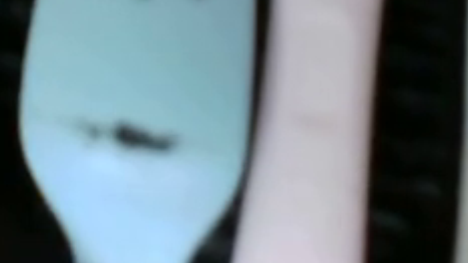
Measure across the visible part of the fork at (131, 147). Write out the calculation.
Physical size ≈ 2.8 cm
Edges: (22, 141), (245, 154)
Apparent size = sqrt((245 - 22)^2 + (154 - 141)^2) = 223 px
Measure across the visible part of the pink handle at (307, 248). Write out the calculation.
Physical size ≈ 1.5 cm
Edges: (239, 237), (362, 257)
Apparent size = sqrt((362 - 239)^2 + (257 - 237)^2) = 125 px
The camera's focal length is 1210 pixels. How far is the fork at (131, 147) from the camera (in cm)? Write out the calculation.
Depth = focal length * physical size / apparent size = 1210 * 2.8 / 223 = 15.2 cm
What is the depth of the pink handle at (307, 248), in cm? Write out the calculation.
Depth = focal length * physical size / apparent size = 1210 * 1.5 / 125 = 14.5 cm
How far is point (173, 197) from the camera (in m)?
0.15
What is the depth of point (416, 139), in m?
0.15
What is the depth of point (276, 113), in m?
0.15
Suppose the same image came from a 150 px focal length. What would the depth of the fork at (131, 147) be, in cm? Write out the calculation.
Depth = focal length * physical size / apparent size = 150 * 2.8 / 223 = 1.9 cm
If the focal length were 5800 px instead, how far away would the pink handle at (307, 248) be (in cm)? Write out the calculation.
Depth = focal length * physical size / apparent size = 5800 * 1.5 / 125 = 69.6 cm
